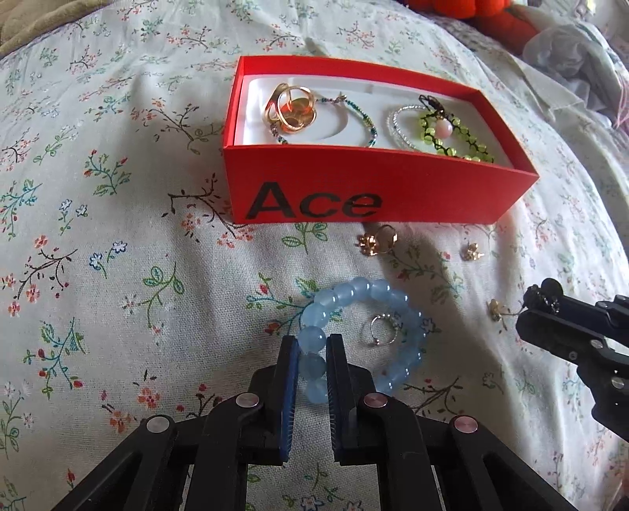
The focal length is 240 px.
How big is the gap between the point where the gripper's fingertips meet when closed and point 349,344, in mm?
18

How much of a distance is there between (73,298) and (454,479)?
0.580ft

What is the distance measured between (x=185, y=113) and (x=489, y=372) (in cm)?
26.7

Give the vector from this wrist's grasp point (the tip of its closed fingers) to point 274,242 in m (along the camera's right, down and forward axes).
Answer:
(-0.021, -0.047, 0.021)

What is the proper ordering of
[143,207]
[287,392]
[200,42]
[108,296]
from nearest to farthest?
[287,392], [108,296], [143,207], [200,42]

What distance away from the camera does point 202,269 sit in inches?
5.33

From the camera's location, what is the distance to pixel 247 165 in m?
0.116

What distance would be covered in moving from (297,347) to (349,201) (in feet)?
0.259

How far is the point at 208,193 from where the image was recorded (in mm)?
155

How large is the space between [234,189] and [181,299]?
59mm

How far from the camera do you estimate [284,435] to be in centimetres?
7.0

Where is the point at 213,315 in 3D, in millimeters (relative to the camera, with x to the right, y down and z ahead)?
(-47, 24, 127)

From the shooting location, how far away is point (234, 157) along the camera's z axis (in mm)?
110

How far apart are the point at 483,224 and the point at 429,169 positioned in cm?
8.7

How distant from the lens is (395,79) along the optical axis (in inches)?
6.47

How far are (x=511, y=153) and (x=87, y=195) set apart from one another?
0.914 feet

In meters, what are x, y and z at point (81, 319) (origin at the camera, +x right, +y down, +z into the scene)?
(-0.117, 0.028, 0.108)

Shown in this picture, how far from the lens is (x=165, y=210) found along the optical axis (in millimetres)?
145

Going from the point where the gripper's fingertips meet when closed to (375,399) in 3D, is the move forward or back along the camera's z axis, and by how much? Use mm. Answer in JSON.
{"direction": "back", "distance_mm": 53}

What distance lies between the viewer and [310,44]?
283 mm

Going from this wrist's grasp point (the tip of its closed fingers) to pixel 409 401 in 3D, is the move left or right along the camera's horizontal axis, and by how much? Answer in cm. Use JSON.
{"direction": "right", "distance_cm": 4.7}

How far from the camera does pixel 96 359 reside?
103mm

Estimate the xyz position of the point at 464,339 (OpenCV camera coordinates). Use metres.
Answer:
(0.080, 0.040, 0.138)

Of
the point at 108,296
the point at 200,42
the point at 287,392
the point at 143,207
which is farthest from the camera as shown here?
the point at 200,42

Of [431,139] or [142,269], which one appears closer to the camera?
[142,269]

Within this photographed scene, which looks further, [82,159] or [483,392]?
[82,159]

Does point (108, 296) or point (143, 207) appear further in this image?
point (143, 207)
